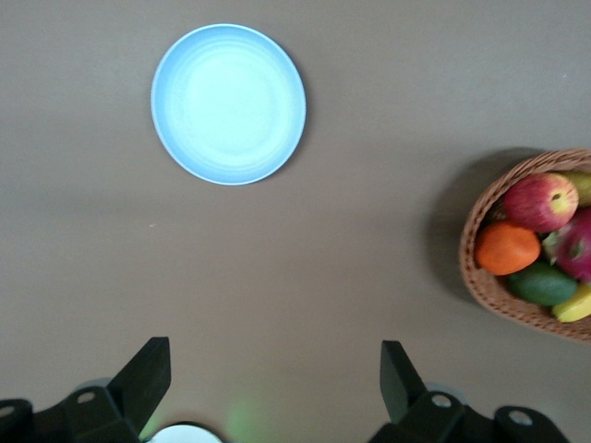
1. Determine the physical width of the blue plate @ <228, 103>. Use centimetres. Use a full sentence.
Measured across, the blue plate @ <228, 103> comes to 20.1 cm.
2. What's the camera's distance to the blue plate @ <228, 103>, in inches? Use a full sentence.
The blue plate @ <228, 103> sits 18.7 in from the camera.
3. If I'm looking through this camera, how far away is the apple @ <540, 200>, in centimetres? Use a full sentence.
Relative to the camera, the apple @ <540, 200> sits at a depth of 40.7 cm.
